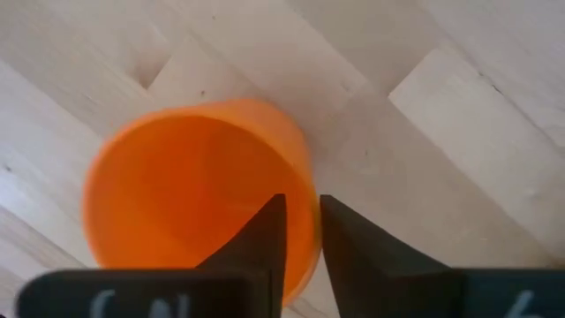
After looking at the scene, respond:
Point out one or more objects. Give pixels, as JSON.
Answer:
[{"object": "red-orange mug", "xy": [199, 194]}]

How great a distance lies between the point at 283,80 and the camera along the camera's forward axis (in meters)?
0.195

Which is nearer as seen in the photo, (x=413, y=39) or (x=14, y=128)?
(x=413, y=39)

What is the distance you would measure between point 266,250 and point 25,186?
0.873ft

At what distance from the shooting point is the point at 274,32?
0.187 meters

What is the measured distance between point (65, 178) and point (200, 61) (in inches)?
5.79

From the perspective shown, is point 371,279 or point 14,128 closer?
point 371,279

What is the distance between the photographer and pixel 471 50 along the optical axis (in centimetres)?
18.1

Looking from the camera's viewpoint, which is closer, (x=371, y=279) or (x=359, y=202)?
(x=371, y=279)

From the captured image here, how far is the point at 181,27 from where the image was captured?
0.623 ft

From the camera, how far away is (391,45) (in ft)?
0.602

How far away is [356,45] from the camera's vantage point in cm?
18.5

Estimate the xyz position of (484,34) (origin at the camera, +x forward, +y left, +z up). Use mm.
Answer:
(178, -127, 77)

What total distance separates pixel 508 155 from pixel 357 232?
187 millimetres

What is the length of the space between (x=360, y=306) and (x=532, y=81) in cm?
20.2

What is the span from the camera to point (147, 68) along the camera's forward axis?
0.653 feet

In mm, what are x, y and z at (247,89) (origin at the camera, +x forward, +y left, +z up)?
(198, 23, 48)

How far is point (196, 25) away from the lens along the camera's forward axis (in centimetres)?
18.9
